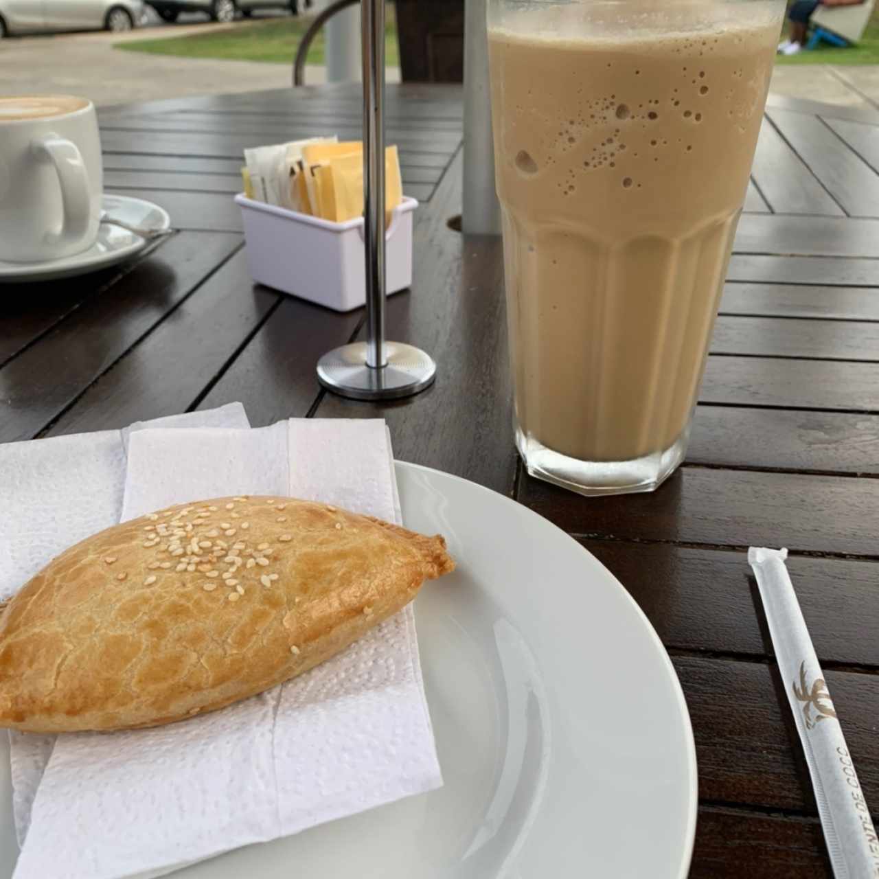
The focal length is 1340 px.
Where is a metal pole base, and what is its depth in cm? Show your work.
Pixel: (373, 379)
Edge pixels: (317, 373), (436, 371)
Apparent size = √((436 − 317)² + (373 − 371)²) = 119 px
Real size ≈ 6.7 cm
Depth = focal length × real size / apparent size = 1340 × 6.7 / 119 = 75.4 cm
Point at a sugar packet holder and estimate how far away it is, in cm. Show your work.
Pixel: (323, 253)
Edge pixels: (247, 245), (411, 263)
Apparent size = √((411 − 247)² + (263 − 245)²) = 165 px
Real size ≈ 10.2 cm
Depth = focal length × real size / apparent size = 1340 × 10.2 / 165 = 82.8 cm
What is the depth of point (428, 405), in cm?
73.3
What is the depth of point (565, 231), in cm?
62.3
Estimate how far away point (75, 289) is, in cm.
87.4
